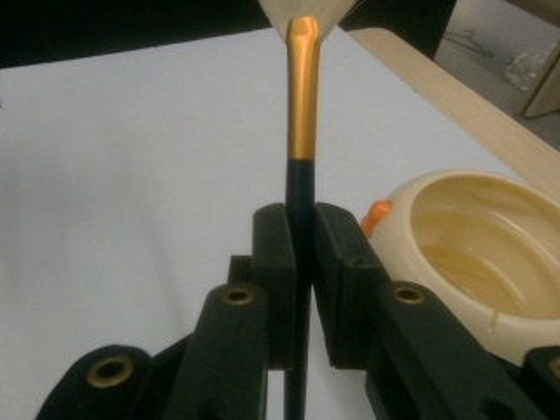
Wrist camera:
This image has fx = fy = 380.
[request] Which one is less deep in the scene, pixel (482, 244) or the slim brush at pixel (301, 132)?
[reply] The slim brush at pixel (301, 132).
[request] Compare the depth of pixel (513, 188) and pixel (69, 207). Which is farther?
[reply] Pixel (69, 207).
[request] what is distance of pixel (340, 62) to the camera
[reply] 18.3 inches.
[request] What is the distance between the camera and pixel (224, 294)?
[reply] 2.7 inches.
